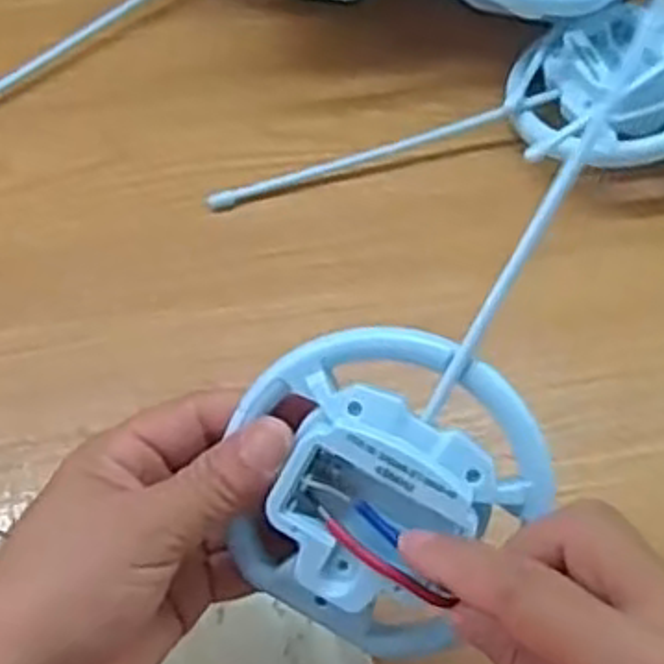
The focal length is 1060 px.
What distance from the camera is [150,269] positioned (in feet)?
1.624

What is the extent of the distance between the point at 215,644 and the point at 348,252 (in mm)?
193

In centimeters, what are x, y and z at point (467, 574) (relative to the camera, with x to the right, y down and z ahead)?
(3.7, 6.6, 28.2)

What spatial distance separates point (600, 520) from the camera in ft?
0.949

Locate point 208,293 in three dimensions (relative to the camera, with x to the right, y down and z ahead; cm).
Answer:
(-5.7, -1.7, 49.1)

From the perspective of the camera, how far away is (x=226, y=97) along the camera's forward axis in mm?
549

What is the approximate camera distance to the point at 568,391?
1.531 feet

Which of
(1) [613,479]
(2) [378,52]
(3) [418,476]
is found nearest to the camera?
(3) [418,476]

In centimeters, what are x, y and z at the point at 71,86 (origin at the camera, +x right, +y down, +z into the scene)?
(-12.9, -12.1, 54.1)

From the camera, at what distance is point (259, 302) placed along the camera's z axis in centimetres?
49.0

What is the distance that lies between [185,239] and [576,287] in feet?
0.601

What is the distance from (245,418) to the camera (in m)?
0.336

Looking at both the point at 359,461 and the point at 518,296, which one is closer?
the point at 359,461

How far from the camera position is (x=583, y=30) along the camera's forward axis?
529 mm

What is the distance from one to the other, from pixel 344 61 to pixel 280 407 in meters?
0.277

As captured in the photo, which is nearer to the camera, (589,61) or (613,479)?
(613,479)

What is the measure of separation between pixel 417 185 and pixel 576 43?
0.103m

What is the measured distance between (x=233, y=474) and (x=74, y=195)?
0.234 metres

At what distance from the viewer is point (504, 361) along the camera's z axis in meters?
0.474

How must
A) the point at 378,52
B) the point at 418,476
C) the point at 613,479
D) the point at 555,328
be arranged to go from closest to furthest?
the point at 418,476 → the point at 613,479 → the point at 555,328 → the point at 378,52

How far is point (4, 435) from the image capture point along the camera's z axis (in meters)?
0.452

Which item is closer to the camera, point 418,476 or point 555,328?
point 418,476

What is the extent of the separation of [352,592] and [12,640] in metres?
0.102
